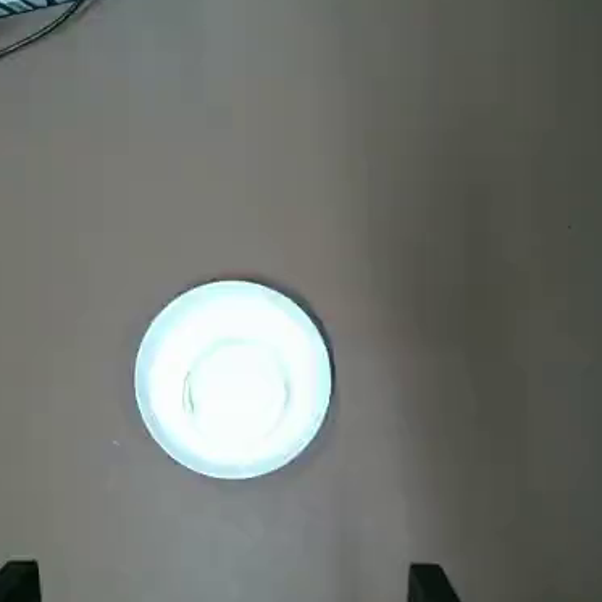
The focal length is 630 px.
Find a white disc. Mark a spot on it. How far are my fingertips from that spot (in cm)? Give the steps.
Where the fingertips would meet: at (227, 573), depth ≈ 15.6 cm
White disc: at (234, 384), depth ≈ 60.3 cm
Ahead = object depth - fingertip depth = 60.3 - 15.6 = 44.7 cm
Right of the fingertips ≈ -1.7 cm
Down from the fingertips ≈ -3.7 cm
Total distance = √(ahead² + right² + down²) = √(44.7² + (-1.7)² + (-3.7)²) = 44.9 cm
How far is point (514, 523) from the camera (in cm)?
58.3
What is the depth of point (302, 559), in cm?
60.4
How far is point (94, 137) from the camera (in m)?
0.610
